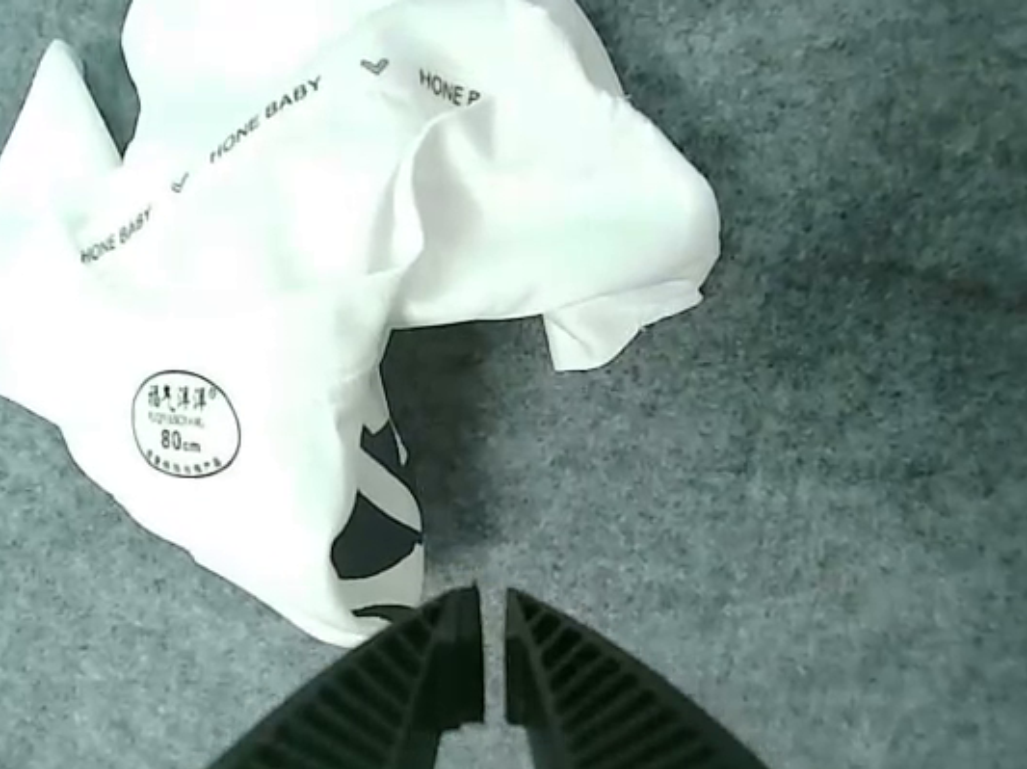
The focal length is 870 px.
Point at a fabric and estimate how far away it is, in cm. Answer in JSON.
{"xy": [343, 174], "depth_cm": 16.8}
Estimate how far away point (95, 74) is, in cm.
24.1
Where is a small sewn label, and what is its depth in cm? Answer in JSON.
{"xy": [184, 423], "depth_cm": 17.3}
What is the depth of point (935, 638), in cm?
22.8
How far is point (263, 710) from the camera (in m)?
0.259
